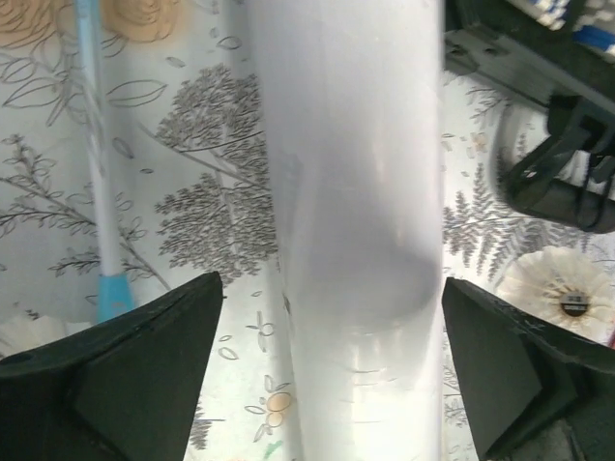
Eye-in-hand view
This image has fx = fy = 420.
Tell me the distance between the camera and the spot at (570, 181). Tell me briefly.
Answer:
0.241 m from the camera.
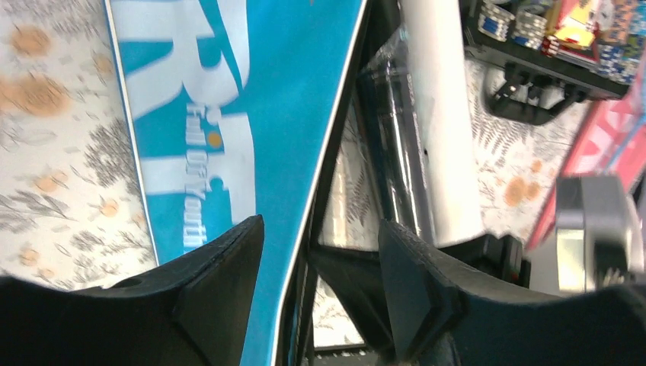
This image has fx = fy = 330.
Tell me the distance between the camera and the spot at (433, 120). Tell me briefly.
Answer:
0.339 m from the camera.
